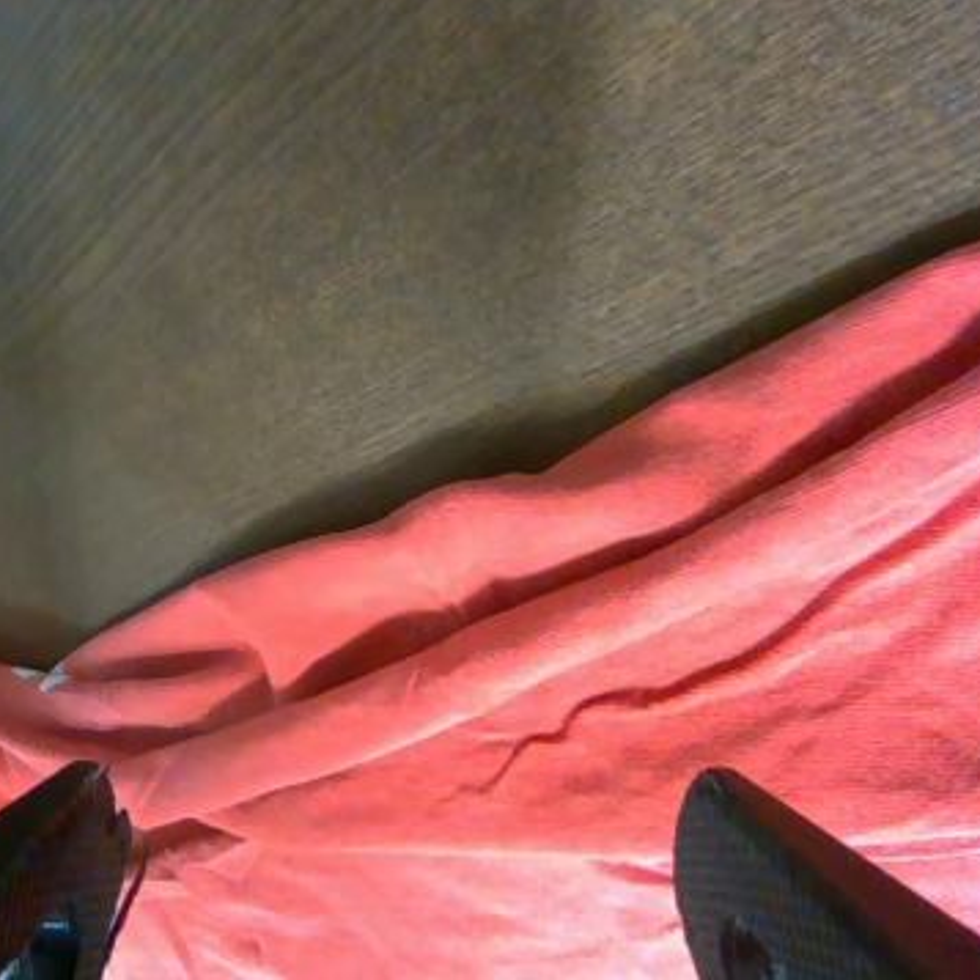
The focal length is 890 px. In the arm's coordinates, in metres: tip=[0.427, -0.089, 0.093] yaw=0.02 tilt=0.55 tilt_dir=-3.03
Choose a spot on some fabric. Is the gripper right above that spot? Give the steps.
Fabric: at (890, 583)
Where the gripper would land: (651, 490)
Gap right in the picture: about 0.041 m
Gap up in the picture: about -0.010 m
Picture right, in the arm's axes = (cos(yaw), sin(yaw)) = (cos(0.02), sin(0.02)) = (1.000, 0.020)
Picture up, in the arm's axes = (-sin(yaw), cos(yaw)) = (-0.020, 1.000)
Move = gap right * picture right + gap up * picture up = 0.041 * (1.000, 0.020) + (-0.010) * (-0.020, 1.000) = (0.041, -0.009) m
Goal = tip + move = (0.427, -0.089) + (0.041, -0.009) = (0.468, -0.098) m
Distance to move = sqrt(0.041^2 + (-0.009)^2) = 0.042 m
Lined up (within 0.02 m)? 0.042 >= 0.02, so no
